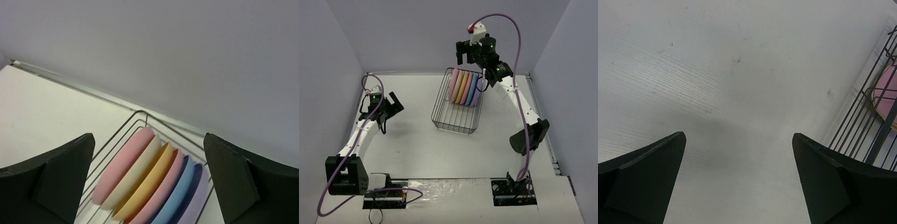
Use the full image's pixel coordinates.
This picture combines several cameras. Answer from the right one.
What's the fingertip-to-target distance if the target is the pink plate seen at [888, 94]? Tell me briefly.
37.7 centimetres in a straight line.
